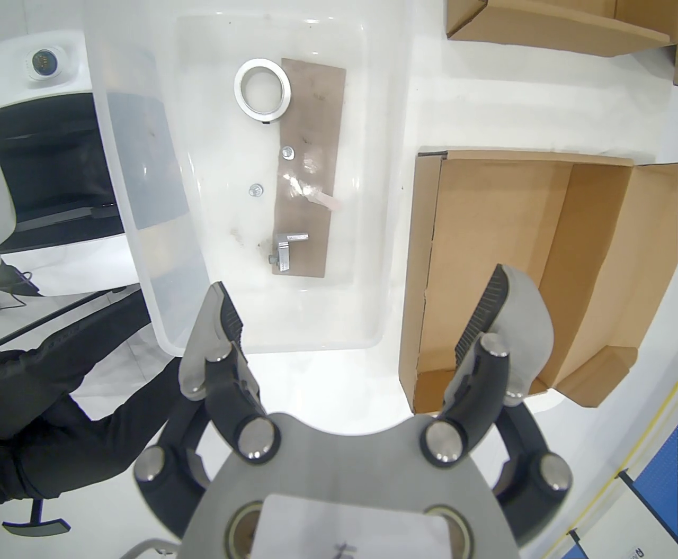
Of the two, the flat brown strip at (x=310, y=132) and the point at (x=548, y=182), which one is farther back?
point at (x=548, y=182)
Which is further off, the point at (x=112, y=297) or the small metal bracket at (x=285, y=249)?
point at (x=112, y=297)
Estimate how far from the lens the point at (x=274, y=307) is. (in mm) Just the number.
318
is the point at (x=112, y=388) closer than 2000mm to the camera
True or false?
True.
